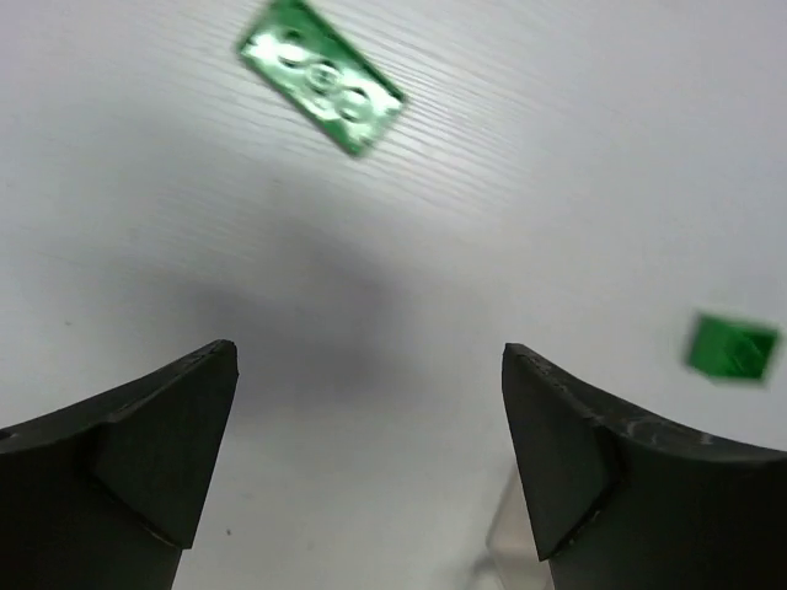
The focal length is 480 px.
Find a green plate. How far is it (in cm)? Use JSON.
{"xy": [290, 46], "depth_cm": 19.4}
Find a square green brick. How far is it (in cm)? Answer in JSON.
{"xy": [731, 349], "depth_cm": 24.8}
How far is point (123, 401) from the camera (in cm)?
9.4
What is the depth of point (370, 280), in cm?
23.3
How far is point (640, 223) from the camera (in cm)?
24.4
